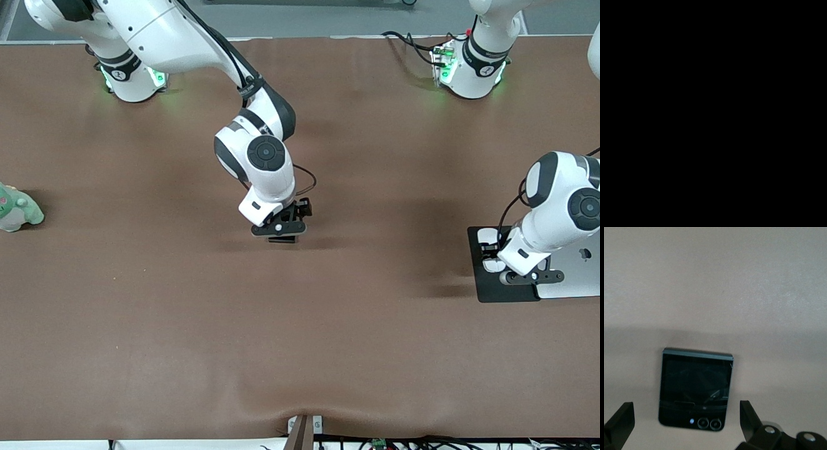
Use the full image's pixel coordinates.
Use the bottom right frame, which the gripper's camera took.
The real-world width of the black phone at <695, 387> is close to 2.9 inches.
